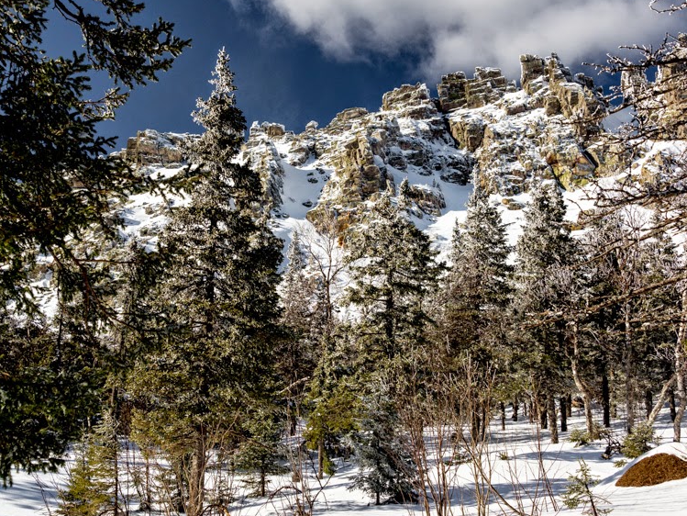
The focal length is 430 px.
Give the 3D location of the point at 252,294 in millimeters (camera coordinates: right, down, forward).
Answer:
(-2823, 1115, 13149)

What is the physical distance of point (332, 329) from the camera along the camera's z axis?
20.5 meters

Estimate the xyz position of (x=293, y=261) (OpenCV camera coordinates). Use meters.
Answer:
(-4.76, 0.29, 40.57)

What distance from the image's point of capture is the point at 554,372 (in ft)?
70.8

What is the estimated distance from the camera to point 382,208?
18.5 m

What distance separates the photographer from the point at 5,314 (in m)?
5.34

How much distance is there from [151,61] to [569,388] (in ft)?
79.8

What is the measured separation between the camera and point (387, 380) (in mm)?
14191

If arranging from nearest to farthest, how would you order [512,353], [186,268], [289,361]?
[186,268], [512,353], [289,361]

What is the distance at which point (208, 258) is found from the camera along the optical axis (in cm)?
1280

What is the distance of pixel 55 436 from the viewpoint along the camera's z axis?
15.4ft

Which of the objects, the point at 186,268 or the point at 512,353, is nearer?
the point at 186,268

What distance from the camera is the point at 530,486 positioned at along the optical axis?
1269cm

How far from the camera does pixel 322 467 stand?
16.7 meters

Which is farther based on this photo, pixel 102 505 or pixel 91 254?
pixel 102 505

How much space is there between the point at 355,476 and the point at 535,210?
15954mm

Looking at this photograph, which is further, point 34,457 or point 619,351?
point 619,351

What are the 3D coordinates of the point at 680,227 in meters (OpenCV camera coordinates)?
(3.02, -0.28, 4.03)

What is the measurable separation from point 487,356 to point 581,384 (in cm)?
423

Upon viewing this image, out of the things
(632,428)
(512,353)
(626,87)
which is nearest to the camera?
(626,87)

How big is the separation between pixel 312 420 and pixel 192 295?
22.0 ft

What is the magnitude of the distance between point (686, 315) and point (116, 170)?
6.23 metres

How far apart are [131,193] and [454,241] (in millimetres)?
28209
